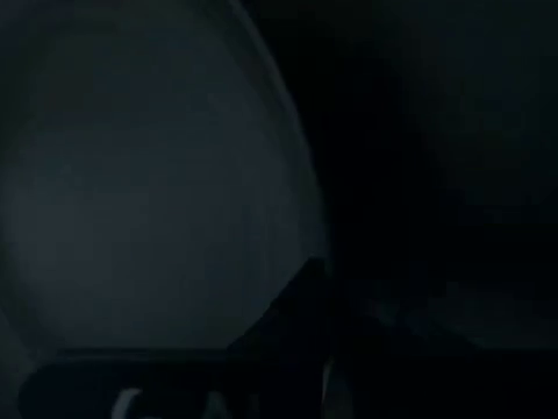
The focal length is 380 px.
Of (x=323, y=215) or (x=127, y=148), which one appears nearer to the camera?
(x=323, y=215)

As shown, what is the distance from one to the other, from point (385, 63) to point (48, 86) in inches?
5.75

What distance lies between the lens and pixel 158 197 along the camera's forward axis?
0.522 ft

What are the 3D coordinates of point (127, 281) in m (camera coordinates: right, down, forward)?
(-0.068, 0.032, 0.173)

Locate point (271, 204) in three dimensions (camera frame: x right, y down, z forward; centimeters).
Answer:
(-0.3, -0.2, 13.9)

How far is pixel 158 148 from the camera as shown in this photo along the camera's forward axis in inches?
6.12

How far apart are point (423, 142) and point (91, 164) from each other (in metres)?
0.139

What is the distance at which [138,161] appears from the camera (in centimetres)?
16.0

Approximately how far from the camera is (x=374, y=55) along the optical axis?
10.7cm

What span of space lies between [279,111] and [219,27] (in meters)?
0.038

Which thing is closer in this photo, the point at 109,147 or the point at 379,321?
the point at 379,321

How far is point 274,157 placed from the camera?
0.445ft

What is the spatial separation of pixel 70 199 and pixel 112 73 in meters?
0.061

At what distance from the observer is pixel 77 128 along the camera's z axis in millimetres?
168

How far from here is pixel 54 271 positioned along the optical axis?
0.188m

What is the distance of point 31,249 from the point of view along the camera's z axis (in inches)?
7.51

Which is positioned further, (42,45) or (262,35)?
(42,45)

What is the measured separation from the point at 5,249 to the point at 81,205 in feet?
0.192

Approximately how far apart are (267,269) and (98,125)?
0.313 ft

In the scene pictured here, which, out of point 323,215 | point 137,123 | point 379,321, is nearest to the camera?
point 379,321

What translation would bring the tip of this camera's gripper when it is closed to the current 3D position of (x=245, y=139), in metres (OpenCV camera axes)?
(-0.029, -0.046, 0.033)

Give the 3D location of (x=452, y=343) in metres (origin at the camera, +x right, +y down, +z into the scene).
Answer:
(0.028, 0.022, 0.059)

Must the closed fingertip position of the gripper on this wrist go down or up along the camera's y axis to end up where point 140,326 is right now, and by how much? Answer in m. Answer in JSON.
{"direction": "down", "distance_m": 0.033}

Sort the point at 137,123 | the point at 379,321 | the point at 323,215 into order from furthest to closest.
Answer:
the point at 137,123
the point at 323,215
the point at 379,321

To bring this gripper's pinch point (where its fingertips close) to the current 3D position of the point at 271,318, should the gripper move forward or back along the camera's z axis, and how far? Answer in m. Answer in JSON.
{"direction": "back", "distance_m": 0.039}

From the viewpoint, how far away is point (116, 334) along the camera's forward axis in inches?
7.09

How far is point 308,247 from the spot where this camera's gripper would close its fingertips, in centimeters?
2.2
